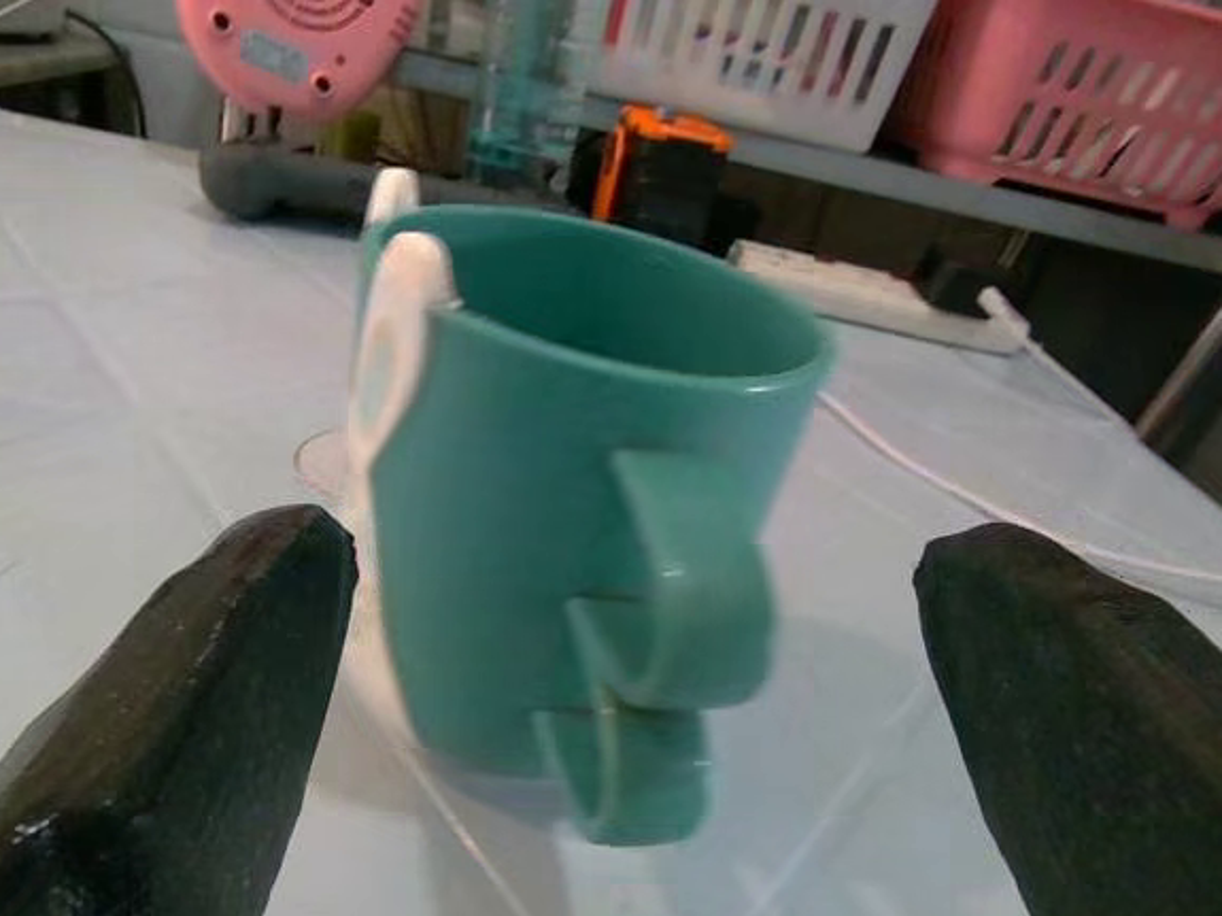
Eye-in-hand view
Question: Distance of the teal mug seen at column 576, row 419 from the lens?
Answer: It's roughly 11.7 cm from the lens.

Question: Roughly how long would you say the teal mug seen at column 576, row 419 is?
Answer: My estimate is 11.3 cm.

